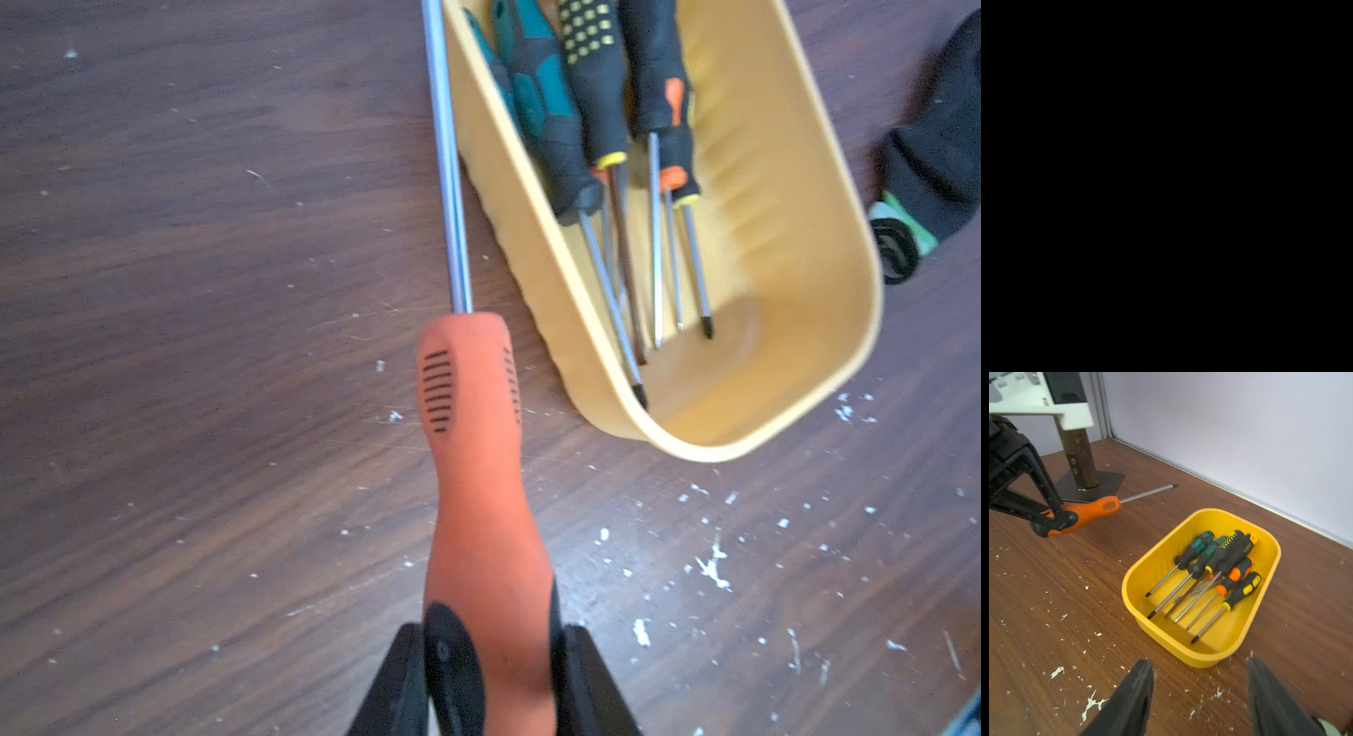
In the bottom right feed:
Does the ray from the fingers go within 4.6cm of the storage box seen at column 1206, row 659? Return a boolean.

False

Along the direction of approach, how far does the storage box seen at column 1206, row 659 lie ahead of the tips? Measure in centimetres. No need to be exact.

8cm

